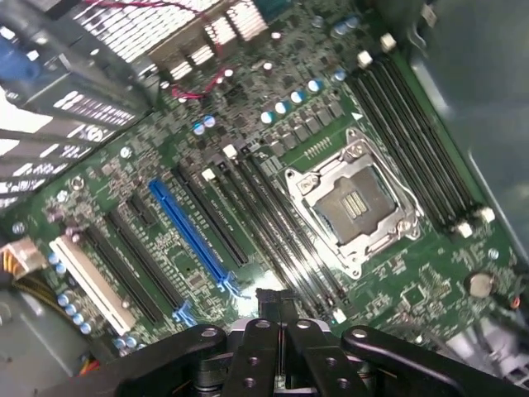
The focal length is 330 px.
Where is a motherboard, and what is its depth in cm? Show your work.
Position in the image: (312, 178)
Endpoints: (77, 324), (435, 115)
Size in pixels = sqrt((435 - 77)**2 + (324 - 115)**2) = 415 px
True size ~ 32.0 cm
Distance = focal length * true size / size in pixels = 330 * 32.0 / 415 = 25.4 cm
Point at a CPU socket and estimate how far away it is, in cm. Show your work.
Position in the image: (353, 202)
Endpoints: (326, 159), (386, 248)
Size in pixels = sqrt((386 - 326)**2 + (248 - 159)**2) = 107 px
True size ~ 8.4 cm
Distance = focal length * true size / size in pixels = 330 * 8.4 / 107 = 25.9 cm
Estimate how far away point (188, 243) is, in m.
0.25
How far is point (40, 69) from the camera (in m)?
0.13
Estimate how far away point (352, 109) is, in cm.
24.6
